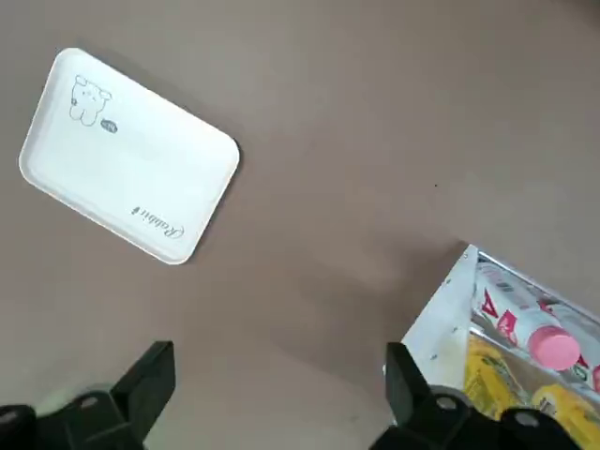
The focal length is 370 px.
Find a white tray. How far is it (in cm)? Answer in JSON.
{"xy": [113, 150], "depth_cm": 55.2}
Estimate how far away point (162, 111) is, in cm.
53.3
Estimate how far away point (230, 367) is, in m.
0.60
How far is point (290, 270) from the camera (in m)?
0.56
